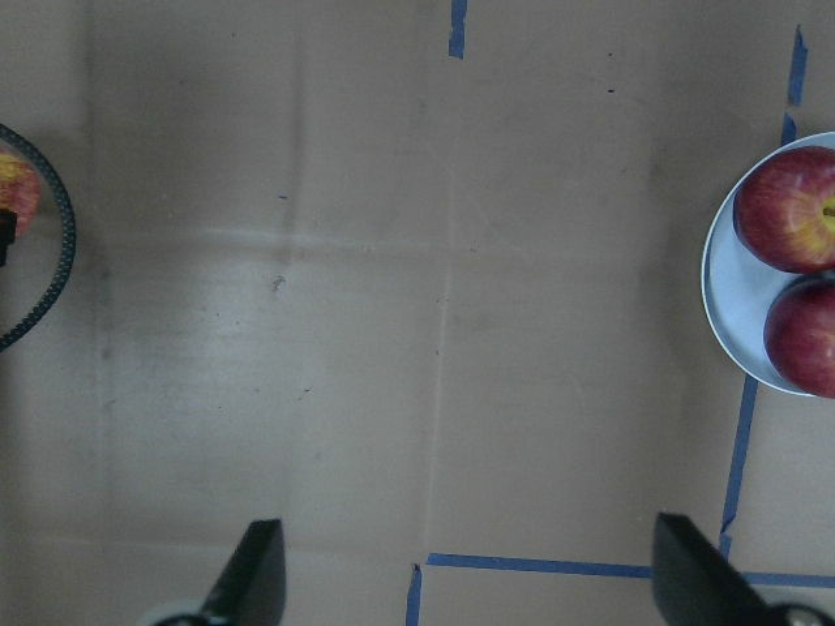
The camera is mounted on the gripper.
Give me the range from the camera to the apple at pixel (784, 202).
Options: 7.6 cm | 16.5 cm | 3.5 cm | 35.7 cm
35.7 cm
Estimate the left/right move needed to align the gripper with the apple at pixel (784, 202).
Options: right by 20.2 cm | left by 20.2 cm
right by 20.2 cm
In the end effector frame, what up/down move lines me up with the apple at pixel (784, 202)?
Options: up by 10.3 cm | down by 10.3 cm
up by 10.3 cm
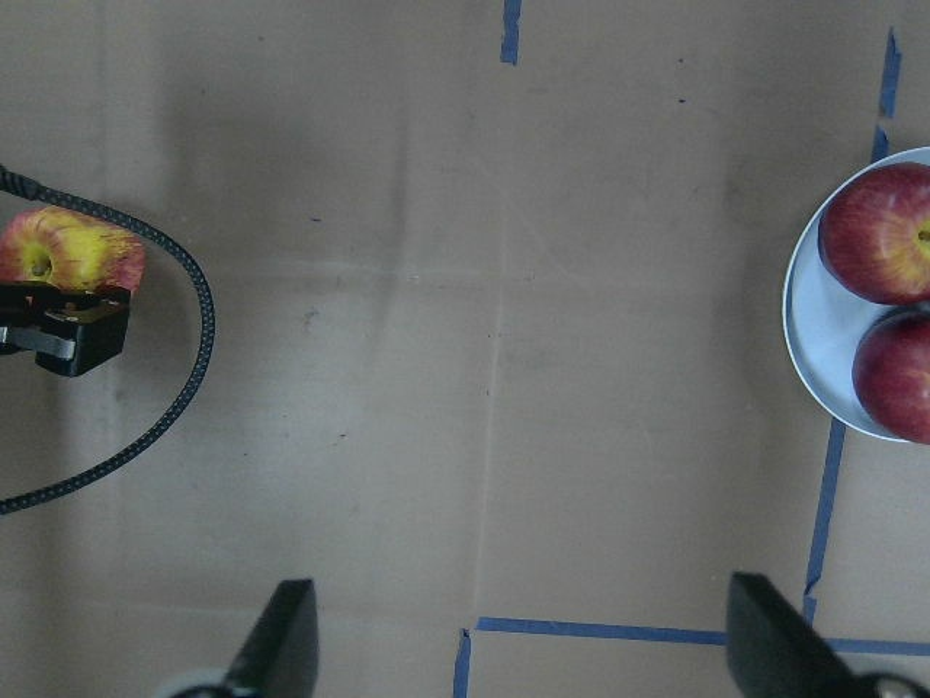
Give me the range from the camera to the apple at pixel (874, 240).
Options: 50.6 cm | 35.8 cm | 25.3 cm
35.8 cm
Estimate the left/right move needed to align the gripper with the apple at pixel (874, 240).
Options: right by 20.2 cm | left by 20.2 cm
right by 20.2 cm
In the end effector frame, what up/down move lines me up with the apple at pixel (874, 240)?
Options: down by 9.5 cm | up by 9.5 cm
up by 9.5 cm
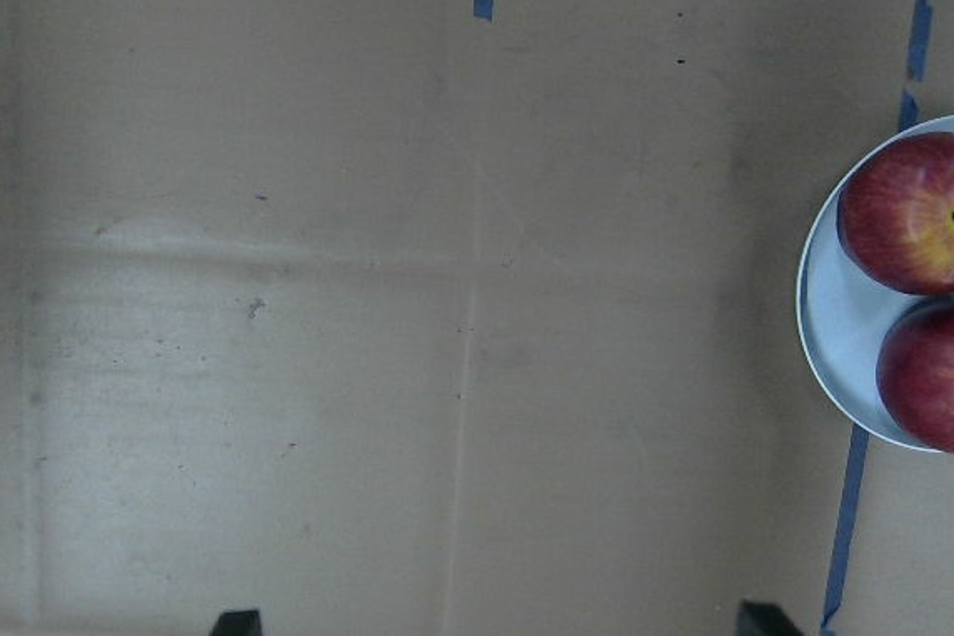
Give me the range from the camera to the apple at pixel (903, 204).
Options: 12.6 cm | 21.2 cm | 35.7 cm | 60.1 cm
35.7 cm
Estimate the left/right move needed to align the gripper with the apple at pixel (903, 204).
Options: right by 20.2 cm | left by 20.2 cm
right by 20.2 cm
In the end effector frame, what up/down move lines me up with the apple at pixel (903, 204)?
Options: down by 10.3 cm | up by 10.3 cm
up by 10.3 cm
